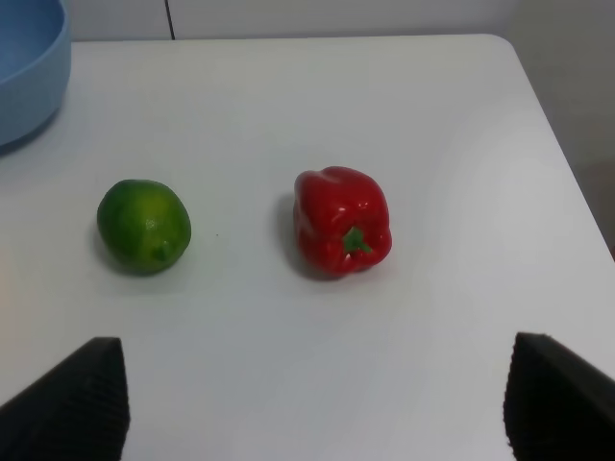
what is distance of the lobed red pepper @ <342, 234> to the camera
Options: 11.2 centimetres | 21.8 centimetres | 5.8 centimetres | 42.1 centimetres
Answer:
42.1 centimetres
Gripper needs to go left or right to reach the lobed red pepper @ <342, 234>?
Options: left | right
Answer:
right
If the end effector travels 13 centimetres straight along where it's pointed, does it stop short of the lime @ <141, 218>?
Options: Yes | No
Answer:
Yes
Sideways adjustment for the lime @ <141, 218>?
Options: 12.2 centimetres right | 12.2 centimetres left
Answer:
12.2 centimetres left
